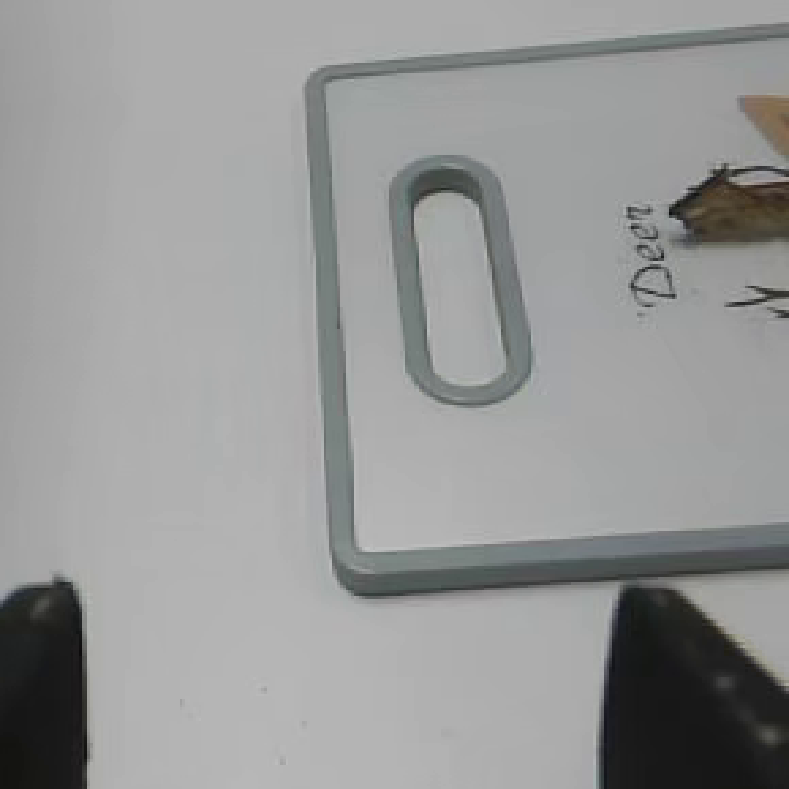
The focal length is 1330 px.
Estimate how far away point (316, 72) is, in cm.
52.6
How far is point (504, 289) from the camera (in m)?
0.444
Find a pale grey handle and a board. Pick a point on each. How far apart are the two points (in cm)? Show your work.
Pale grey handle: at (433, 175), depth ≈ 48.2 cm
Board: at (657, 425), depth ≈ 40.5 cm
Difference across the image ≈ 10.5 cm
Depth difference = 48.2 − 40.5 = 7.7 cm
Total distance = √(difference across the image² + depth difference²) = √(10.5² + 7.7²) = 13.0 cm
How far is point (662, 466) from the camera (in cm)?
39.6
